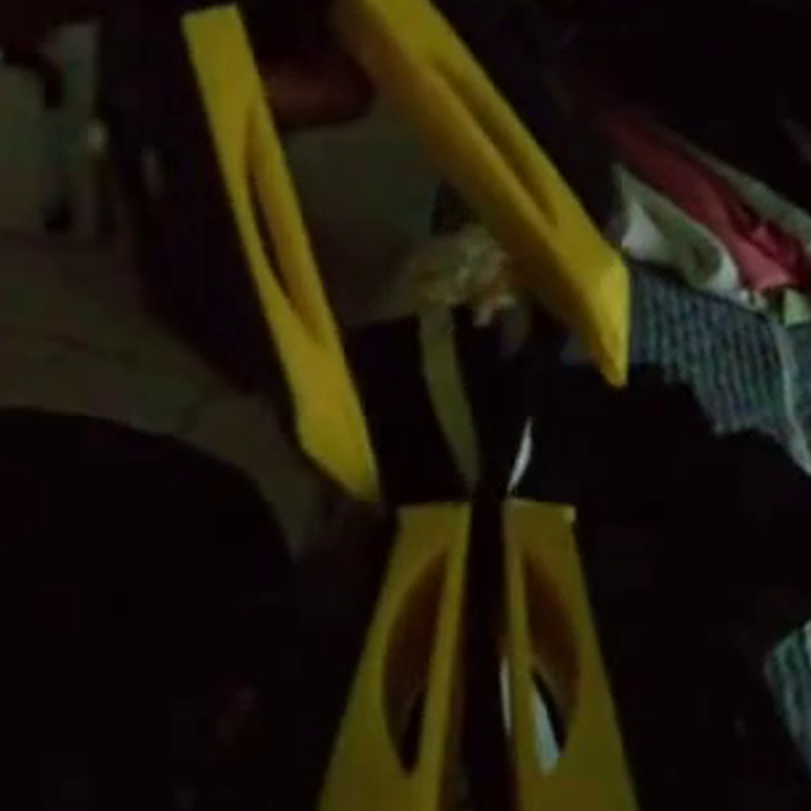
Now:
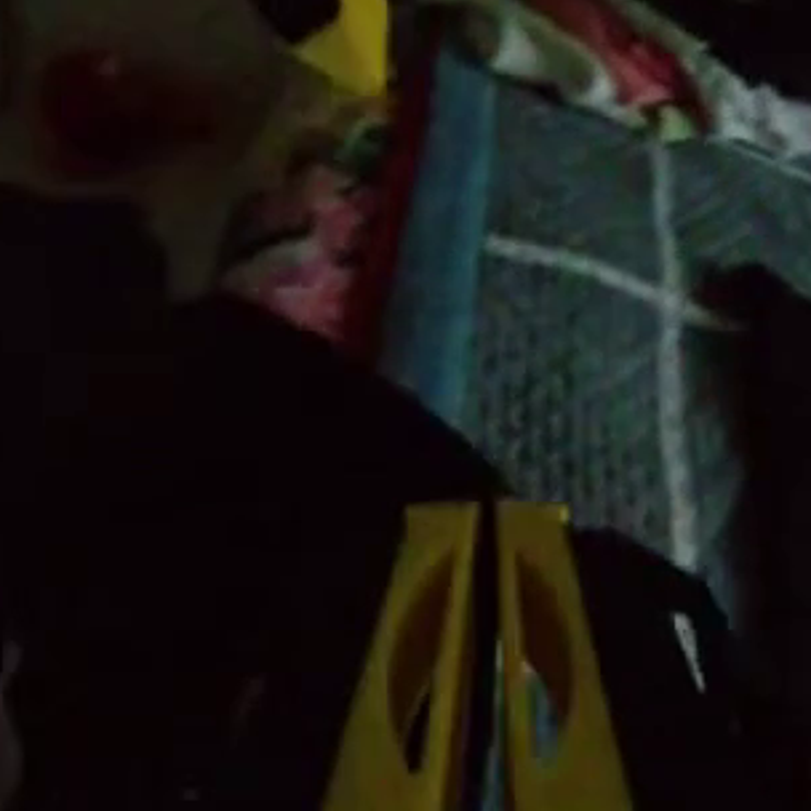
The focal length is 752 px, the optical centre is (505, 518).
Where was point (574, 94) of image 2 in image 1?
[700, 279]
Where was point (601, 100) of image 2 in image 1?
[726, 285]
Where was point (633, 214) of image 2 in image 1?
[765, 403]
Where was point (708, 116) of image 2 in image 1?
out of view
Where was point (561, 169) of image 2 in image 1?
[693, 357]
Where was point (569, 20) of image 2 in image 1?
[694, 204]
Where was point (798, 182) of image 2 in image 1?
out of view
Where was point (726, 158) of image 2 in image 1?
out of view
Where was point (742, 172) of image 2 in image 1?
out of view
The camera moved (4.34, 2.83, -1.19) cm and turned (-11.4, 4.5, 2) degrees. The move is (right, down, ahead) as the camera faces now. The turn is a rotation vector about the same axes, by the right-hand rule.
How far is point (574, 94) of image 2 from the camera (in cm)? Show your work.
Same point in image 1: (700, 279)
Lens distortion: too large to triangulate
Depth by eye ≈ 49.3 cm
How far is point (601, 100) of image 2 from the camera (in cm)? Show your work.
Same point in image 1: (726, 285)
Lens distortion: too large to triangulate
Depth by eye ≈ 49.4 cm
